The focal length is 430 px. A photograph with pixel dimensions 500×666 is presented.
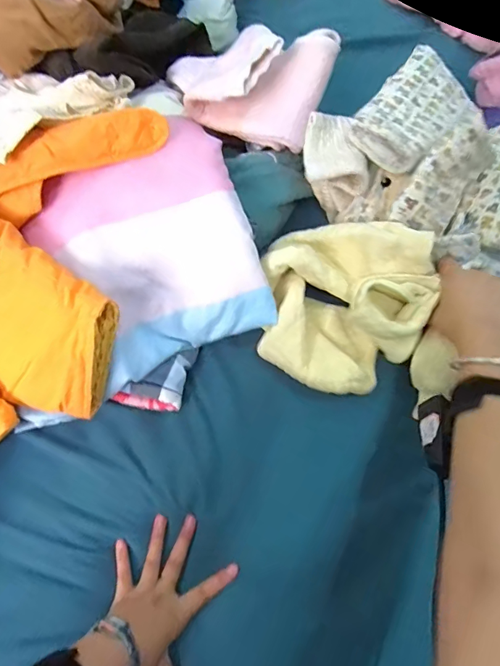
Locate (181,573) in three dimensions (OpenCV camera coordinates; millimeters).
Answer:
(-74, 261, 467)

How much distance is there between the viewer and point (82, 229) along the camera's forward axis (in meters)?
0.46

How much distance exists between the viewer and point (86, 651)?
13.97 inches

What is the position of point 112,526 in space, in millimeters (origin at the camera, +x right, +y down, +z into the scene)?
(-153, 216, 479)

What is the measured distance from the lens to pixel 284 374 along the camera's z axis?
51.0 centimetres

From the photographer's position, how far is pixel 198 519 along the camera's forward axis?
1.574ft

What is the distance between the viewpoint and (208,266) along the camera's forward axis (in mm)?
491

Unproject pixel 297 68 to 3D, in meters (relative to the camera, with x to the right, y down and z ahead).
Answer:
(0.058, -0.327, 0.530)

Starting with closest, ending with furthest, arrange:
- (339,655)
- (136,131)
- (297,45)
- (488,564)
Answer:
(488,564), (339,655), (136,131), (297,45)

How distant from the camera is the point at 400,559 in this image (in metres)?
0.42

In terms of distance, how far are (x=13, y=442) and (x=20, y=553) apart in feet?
0.38

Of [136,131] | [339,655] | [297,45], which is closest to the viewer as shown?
[339,655]

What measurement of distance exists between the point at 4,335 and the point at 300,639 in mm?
426

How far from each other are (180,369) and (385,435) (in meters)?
0.24

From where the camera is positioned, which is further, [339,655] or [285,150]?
[285,150]

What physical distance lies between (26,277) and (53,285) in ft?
0.11

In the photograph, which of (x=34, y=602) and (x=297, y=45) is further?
(x=297, y=45)

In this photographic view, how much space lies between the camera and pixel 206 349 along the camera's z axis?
1.737 feet

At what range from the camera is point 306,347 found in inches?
20.05

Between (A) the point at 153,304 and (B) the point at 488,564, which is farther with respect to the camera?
(A) the point at 153,304

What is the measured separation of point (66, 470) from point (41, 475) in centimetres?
2.7

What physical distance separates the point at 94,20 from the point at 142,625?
66.8 cm

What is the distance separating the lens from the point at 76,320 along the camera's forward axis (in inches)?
15.77
